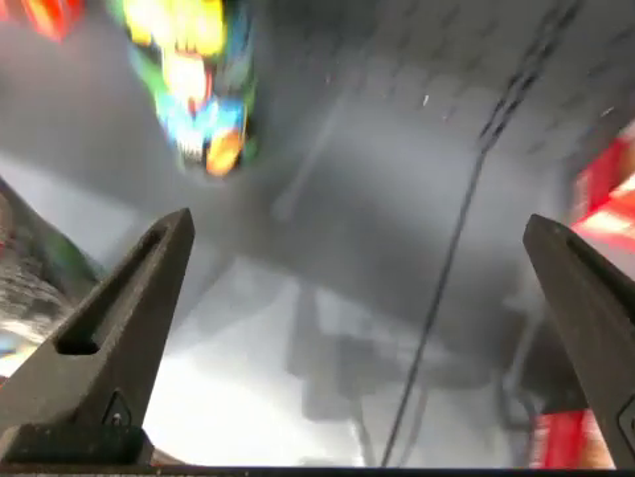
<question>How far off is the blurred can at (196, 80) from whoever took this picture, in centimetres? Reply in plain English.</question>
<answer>Along the camera's viewing axis, the blurred can at (196, 80) is 25.3 centimetres out.</answer>
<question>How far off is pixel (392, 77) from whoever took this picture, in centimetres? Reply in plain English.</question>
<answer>Along the camera's viewing axis, pixel (392, 77) is 35.4 centimetres out.</answer>
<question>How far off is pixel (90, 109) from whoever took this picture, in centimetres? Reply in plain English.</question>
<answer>Along the camera's viewing axis, pixel (90, 109) is 38.5 centimetres out.</answer>
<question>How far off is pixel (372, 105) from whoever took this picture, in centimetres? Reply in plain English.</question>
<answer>Along the camera's viewing axis, pixel (372, 105) is 37.9 centimetres out.</answer>
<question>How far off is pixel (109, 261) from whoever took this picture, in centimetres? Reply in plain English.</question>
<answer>Along the camera's viewing axis, pixel (109, 261) is 31.3 centimetres out.</answer>
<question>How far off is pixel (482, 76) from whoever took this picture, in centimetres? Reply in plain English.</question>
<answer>Along the camera's viewing axis, pixel (482, 76) is 32.5 centimetres out.</answer>
